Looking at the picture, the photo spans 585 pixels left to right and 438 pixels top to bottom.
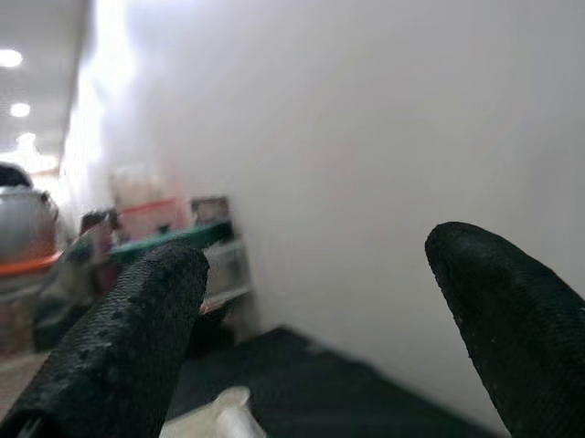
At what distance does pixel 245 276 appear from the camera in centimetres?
107.9

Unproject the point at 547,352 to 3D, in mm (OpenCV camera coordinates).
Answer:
(43, 23, 62)

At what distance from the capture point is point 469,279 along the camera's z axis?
8.4 centimetres

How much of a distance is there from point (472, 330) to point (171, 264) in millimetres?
68

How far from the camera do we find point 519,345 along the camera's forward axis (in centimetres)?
6.8

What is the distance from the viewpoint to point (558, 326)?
6.2 cm

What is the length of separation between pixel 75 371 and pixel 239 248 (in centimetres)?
102.0

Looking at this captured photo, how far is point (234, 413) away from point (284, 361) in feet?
0.834

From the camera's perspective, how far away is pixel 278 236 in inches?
36.28

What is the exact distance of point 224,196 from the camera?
3.668 ft

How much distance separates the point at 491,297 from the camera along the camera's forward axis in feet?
0.249

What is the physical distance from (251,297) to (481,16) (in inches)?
33.85

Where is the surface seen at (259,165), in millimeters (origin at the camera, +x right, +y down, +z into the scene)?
(-84, -129, 936)

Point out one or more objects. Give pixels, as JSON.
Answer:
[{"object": "white wall", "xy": [366, 138]}]

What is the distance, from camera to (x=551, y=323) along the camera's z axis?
0.206ft

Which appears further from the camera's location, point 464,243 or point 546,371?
point 464,243

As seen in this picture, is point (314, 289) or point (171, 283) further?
point (314, 289)

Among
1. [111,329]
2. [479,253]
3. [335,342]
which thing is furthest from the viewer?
[335,342]
